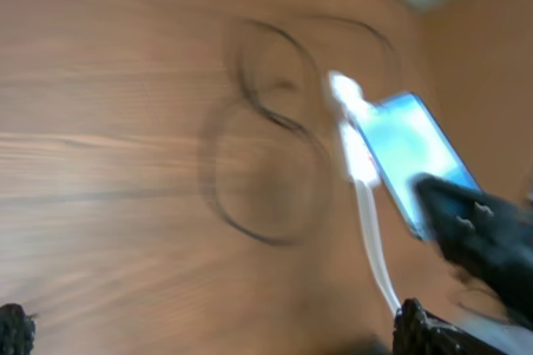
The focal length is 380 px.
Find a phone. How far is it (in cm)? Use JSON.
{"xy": [410, 150], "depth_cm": 41.4}
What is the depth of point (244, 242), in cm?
57.5
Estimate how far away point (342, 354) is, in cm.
64.2
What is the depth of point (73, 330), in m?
0.427
